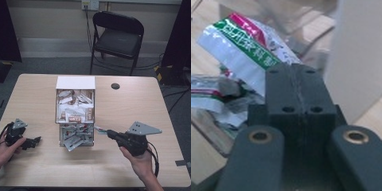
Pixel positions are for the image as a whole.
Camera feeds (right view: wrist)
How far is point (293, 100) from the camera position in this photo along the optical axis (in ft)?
0.293

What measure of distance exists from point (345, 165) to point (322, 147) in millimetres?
19

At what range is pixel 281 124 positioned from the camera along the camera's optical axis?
0.083 m

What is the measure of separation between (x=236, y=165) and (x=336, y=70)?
16.3 centimetres

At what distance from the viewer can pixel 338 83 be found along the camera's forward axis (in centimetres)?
22.9

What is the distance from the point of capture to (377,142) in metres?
0.073

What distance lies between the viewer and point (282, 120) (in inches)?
3.27

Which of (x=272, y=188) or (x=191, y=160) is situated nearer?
(x=272, y=188)

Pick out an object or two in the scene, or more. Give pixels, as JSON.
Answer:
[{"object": "white packet", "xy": [243, 45]}]

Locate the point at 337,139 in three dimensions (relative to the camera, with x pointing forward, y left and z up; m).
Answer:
(0.074, -0.012, -0.010)

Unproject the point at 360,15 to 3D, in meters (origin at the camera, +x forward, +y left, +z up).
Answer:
(0.206, -0.051, 0.055)

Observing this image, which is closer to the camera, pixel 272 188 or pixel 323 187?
pixel 272 188

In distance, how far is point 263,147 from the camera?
0.069m

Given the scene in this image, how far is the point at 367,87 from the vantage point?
275 mm

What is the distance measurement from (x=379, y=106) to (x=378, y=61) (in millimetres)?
58

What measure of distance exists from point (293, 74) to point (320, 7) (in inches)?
3.46

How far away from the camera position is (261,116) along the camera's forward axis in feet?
0.301
